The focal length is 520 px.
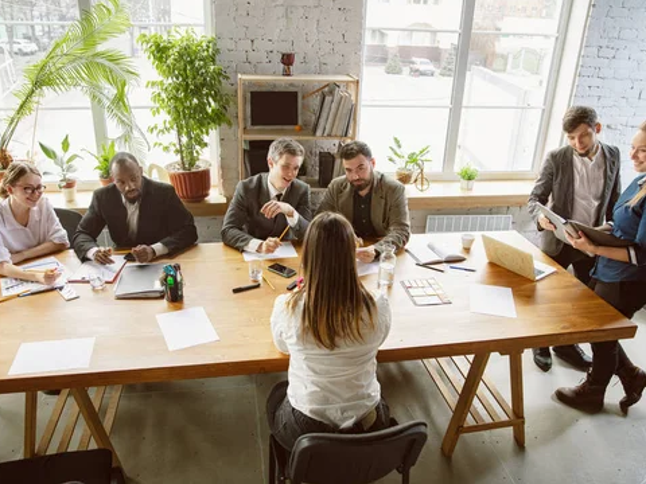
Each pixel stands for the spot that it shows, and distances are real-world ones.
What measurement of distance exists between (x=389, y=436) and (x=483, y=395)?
1447 millimetres

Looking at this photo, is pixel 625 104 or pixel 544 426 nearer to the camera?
pixel 544 426

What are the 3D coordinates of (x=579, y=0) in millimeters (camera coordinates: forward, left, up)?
(4171, -2031, 1913)

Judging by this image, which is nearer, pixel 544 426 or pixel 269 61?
pixel 544 426

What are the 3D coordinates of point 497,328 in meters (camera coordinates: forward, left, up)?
(2.12, -0.71, -0.36)

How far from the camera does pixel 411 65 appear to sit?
4.32 m

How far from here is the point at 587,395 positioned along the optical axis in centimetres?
287

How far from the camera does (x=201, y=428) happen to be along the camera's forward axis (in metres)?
2.67

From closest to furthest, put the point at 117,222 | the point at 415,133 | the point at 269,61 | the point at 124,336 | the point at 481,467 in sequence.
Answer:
the point at 124,336 < the point at 481,467 < the point at 117,222 < the point at 269,61 < the point at 415,133

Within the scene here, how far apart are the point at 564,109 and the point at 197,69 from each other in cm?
303

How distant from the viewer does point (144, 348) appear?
1924mm

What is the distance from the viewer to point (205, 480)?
2364 mm

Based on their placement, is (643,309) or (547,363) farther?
(643,309)

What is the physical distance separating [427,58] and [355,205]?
1.94 m

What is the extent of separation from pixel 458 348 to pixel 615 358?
1.28 metres

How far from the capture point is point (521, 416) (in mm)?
2572

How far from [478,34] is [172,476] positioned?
154 inches

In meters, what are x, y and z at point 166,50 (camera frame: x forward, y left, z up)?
(3.53, 1.06, 1.30)

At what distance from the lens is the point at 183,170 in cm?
388

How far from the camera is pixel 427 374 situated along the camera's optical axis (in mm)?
3112

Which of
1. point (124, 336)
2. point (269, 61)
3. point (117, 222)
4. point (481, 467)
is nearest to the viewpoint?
point (124, 336)

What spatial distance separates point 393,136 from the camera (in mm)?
4466

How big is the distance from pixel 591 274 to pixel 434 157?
2.18 meters
